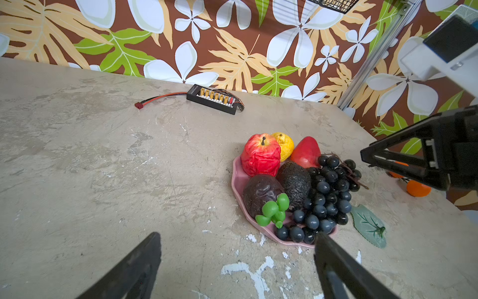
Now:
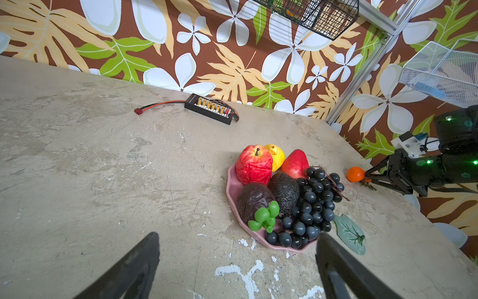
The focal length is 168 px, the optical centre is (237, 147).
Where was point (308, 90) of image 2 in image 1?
[317, 74]
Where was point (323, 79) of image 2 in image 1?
[334, 60]
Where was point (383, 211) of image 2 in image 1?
[404, 200]
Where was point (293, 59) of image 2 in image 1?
[300, 40]
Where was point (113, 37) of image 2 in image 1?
[109, 29]
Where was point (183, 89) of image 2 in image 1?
[185, 80]
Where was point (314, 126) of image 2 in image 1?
[325, 112]
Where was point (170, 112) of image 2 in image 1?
[172, 105]
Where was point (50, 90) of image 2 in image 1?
[49, 88]
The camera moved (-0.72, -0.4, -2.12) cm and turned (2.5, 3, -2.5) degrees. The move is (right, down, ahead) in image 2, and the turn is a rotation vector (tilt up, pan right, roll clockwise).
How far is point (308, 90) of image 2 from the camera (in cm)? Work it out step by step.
In image 1: (317, 74)
Lens distortion: small
With the camera's turn undone = (317, 74) rotated by (-2.5, -3, 2.5) degrees = (308, 87)
Parallax in y = 87 - 90 = -3 px, too small to triangulate
Depth ≈ 73.3 cm
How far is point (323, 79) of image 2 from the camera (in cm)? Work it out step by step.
In image 1: (334, 60)
Lens distortion: small, but non-square pixels can throw off triangulation
Depth ≈ 71.8 cm
